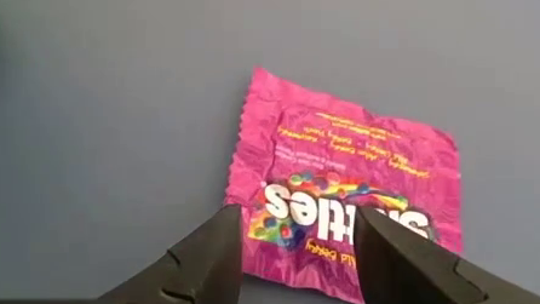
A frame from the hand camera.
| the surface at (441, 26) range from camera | 18.2 centimeters. |
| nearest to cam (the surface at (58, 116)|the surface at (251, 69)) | The surface at (58, 116). |
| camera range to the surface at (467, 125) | 16.1 centimeters. |
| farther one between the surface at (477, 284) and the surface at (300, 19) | The surface at (300, 19). |
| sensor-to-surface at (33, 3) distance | 13.6 centimeters. |
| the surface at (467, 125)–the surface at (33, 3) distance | 17.1 centimeters. |
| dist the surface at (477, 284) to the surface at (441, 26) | 14.8 centimeters. |
